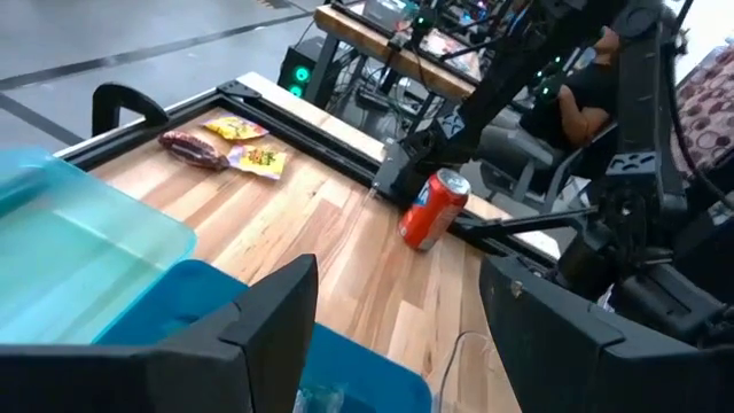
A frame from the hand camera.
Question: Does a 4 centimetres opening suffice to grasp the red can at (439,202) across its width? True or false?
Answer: false

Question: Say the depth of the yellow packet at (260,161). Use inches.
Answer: Depth: 22.6 inches.

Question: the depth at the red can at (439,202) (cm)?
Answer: Roughly 52.8 centimetres.

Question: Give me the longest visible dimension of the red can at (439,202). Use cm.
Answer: I make the red can at (439,202) about 13.3 centimetres.

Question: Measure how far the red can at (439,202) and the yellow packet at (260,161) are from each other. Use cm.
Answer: Around 27.9 centimetres, point to point.

